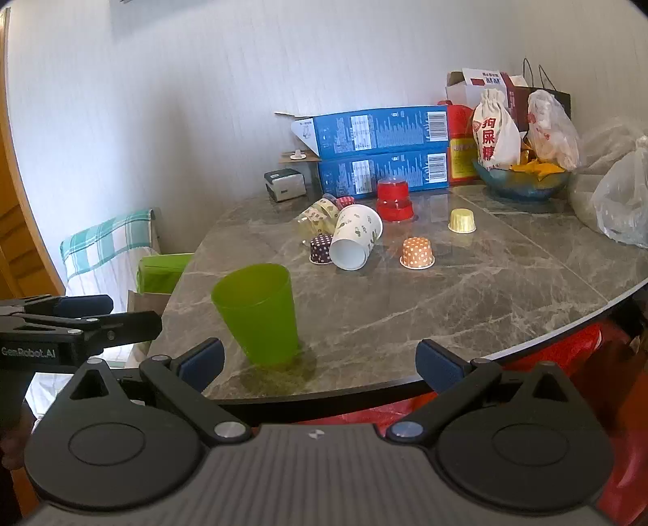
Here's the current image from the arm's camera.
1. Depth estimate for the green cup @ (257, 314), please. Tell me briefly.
Around 24.8cm.
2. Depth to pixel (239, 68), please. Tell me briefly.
Around 72.6cm.
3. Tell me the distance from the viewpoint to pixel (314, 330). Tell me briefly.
Close to 32.1cm.
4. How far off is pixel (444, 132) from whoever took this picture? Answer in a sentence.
It's about 61.0cm away.
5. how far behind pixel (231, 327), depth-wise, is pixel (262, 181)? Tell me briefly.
Estimated 63.2cm.
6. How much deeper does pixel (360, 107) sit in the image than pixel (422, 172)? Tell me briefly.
About 16.0cm further away.
